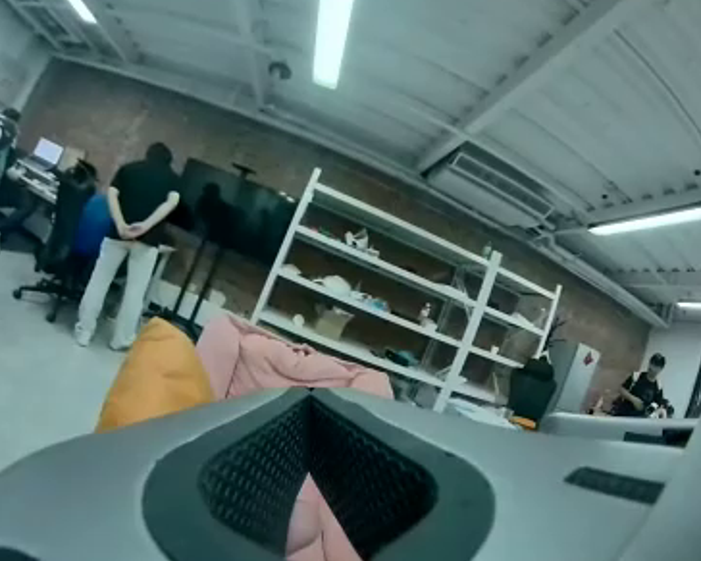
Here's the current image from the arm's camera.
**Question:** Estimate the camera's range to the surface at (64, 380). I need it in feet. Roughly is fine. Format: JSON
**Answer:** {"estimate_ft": 4}

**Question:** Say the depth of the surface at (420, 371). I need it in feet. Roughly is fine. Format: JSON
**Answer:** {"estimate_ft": 10}

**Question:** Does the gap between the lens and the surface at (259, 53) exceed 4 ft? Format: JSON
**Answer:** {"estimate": true}

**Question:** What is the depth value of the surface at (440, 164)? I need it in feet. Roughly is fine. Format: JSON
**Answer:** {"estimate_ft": 10}

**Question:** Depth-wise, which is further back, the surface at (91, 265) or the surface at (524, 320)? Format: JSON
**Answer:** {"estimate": "surface at (524, 320)"}

